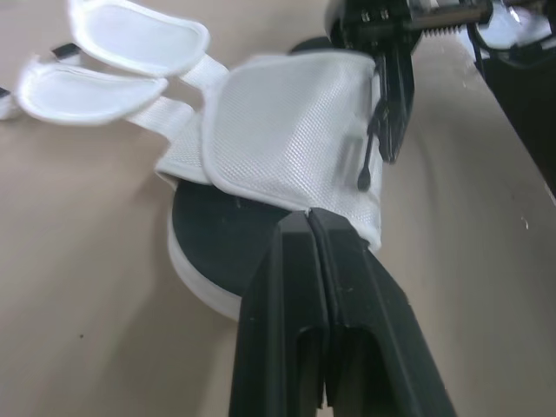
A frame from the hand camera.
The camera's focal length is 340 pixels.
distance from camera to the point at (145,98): 19 cm
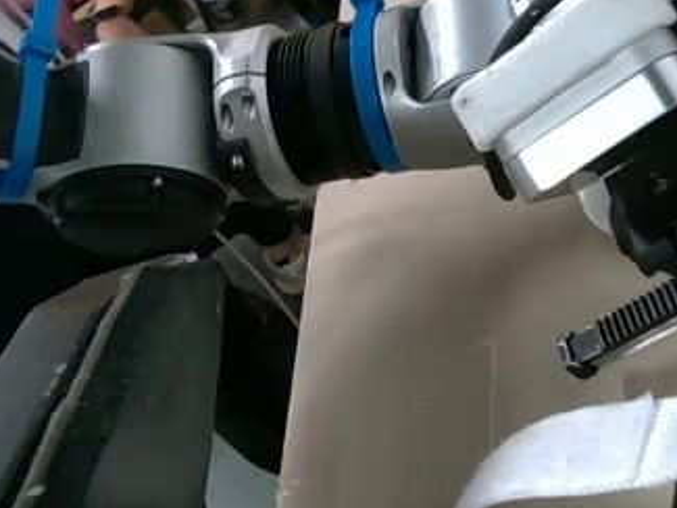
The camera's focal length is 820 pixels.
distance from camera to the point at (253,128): 28 cm
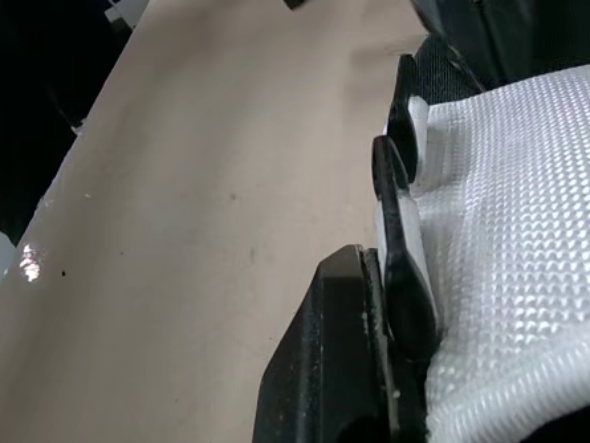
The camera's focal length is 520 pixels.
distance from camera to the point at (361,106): 17 cm
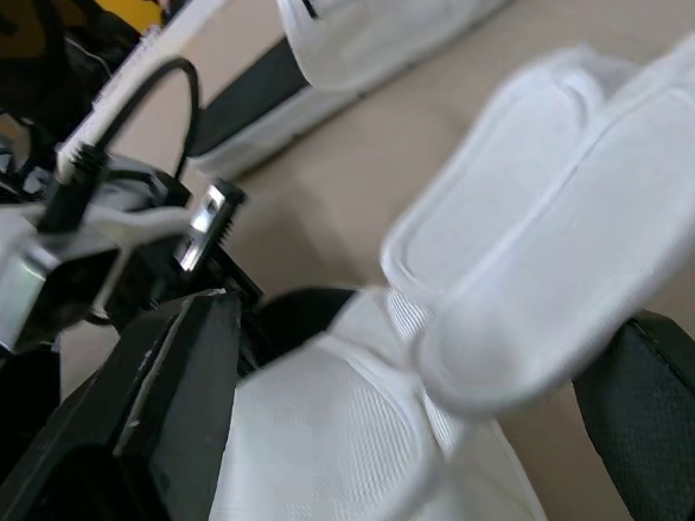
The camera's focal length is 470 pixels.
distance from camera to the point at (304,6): 23 cm
